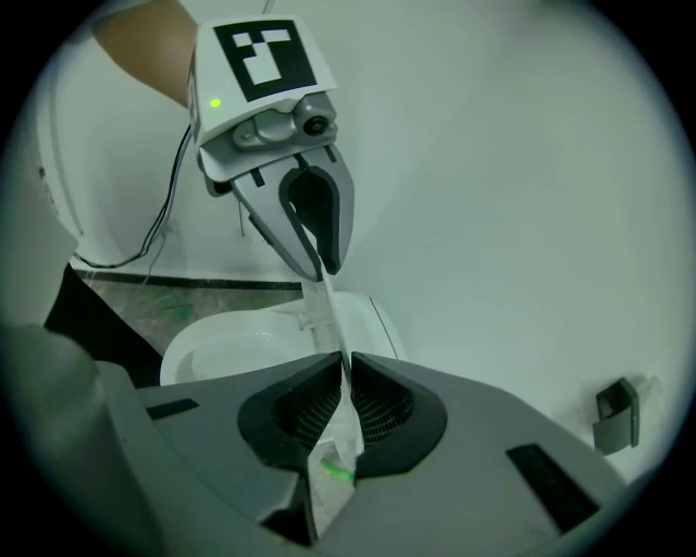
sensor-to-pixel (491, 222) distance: 41.3 cm.
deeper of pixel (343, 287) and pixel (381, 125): Pixel (343, 287).
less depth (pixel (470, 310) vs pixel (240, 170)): Pixel (240, 170).
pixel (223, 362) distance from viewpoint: 35.7 cm.
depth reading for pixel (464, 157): 46.0 cm.
